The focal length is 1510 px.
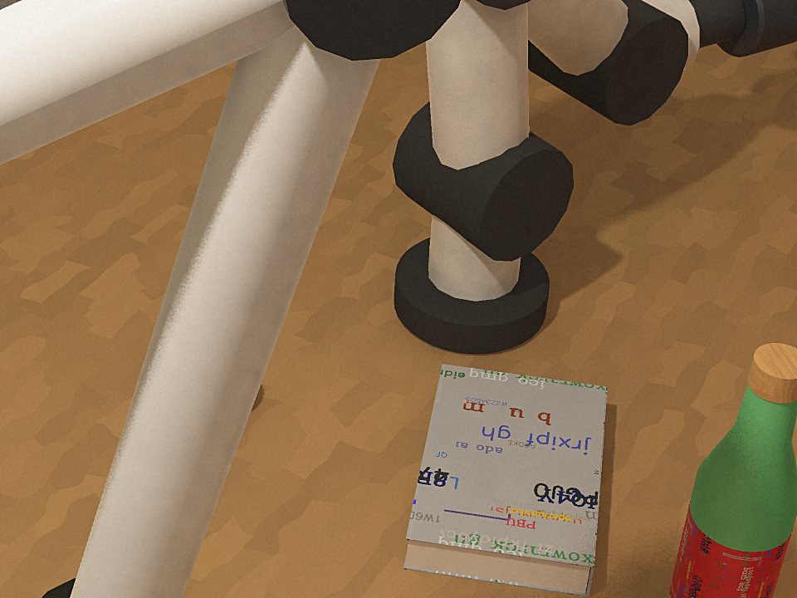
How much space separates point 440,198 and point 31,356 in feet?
1.079

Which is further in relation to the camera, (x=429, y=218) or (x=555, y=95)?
(x=555, y=95)

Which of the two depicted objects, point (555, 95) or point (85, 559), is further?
point (555, 95)

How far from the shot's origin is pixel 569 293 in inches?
48.34

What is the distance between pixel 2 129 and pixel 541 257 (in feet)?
2.568

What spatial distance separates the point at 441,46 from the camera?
1.021m

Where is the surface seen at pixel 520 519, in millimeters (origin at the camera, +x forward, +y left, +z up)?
(986, -79, -144)

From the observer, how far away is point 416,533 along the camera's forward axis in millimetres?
971

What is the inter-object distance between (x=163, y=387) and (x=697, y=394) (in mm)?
611

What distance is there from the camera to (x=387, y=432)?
108.7 centimetres

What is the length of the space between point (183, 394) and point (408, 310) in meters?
0.557

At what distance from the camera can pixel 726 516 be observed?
2.773 ft

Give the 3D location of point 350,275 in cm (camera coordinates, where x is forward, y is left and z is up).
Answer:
(123.3, 3.9, 1.9)

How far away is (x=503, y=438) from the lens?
41.19 inches

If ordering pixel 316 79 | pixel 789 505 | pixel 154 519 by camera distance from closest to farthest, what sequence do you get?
pixel 316 79
pixel 154 519
pixel 789 505

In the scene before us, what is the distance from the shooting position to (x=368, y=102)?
57.16 inches

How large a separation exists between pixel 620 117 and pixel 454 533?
1.288ft

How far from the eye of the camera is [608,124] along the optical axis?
144.2 centimetres

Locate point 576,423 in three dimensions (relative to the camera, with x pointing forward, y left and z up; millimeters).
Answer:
(1062, -125, -87)

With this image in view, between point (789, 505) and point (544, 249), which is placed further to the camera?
point (544, 249)

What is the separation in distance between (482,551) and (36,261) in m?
0.477

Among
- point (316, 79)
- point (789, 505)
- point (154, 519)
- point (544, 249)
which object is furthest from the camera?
point (544, 249)

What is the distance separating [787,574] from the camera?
0.997 meters
